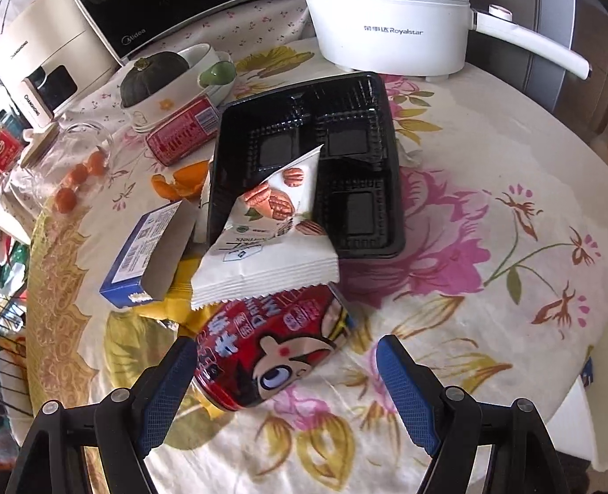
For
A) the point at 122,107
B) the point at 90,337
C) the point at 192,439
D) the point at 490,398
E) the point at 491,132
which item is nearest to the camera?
the point at 490,398

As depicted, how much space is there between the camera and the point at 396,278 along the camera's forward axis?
165 mm

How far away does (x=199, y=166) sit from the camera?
23.4 centimetres

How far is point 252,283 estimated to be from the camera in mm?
105

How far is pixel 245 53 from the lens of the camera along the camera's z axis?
0.40 meters

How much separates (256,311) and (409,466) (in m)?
0.13

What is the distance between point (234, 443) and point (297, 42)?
0.56 m

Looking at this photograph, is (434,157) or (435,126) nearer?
(434,157)

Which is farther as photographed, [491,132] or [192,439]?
[491,132]

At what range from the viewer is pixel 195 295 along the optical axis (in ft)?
0.37

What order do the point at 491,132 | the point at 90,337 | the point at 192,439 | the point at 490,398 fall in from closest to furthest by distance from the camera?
the point at 490,398, the point at 192,439, the point at 90,337, the point at 491,132

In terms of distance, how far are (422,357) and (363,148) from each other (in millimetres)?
131

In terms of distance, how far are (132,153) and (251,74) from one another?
0.22m

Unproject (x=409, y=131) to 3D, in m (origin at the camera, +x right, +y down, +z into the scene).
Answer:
(0.102, -0.112, 0.232)

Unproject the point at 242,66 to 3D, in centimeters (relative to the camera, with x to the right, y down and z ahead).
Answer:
(-9.8, -30.9, 38.0)

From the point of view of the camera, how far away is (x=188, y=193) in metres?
0.23

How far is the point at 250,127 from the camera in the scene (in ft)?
0.61

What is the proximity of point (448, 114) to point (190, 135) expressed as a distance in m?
0.28

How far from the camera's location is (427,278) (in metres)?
0.16

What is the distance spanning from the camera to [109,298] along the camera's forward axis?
16.5cm

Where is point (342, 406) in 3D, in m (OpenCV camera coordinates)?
(0.024, 0.092, 0.138)

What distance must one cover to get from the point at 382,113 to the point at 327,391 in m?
0.16
